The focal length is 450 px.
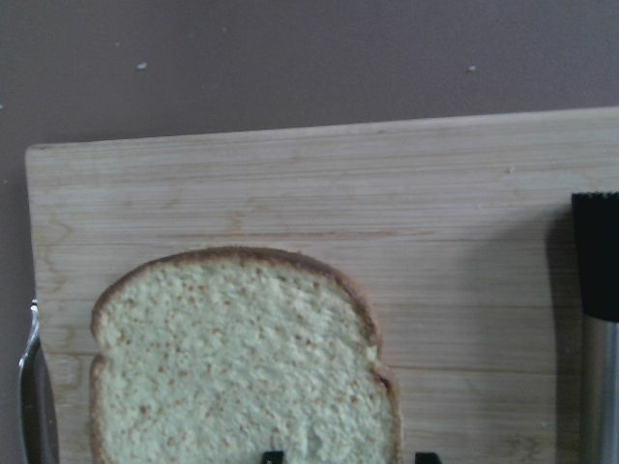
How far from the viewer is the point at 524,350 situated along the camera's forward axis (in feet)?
0.503

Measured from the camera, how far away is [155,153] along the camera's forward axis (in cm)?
17.3

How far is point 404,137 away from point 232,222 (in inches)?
2.76

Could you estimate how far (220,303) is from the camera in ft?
0.501

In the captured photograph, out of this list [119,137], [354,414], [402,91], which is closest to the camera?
[354,414]

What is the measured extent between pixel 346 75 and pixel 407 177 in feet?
0.163

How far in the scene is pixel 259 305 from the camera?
5.91 inches

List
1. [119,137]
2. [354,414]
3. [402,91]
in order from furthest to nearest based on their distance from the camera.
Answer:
[119,137], [402,91], [354,414]

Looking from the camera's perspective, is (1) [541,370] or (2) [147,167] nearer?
(1) [541,370]

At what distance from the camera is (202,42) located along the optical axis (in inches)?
7.28

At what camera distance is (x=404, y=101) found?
171mm

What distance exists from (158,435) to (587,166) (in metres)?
0.174

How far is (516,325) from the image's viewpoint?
15.3cm

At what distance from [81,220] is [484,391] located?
0.545 ft

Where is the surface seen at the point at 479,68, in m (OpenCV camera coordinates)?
(0.062, -0.060, 0.165)

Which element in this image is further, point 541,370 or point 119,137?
point 119,137

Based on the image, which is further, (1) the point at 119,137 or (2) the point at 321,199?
(1) the point at 119,137

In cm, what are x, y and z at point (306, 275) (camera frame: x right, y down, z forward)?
(-0.2, 1.5, 14.7)

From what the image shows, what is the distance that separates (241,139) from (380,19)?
7.1cm

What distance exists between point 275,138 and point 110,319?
8.8cm

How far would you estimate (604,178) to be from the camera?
0.476 ft

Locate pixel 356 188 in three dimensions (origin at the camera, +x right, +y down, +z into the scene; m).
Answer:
(0.016, -0.015, 0.160)

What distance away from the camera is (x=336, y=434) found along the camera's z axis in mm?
150
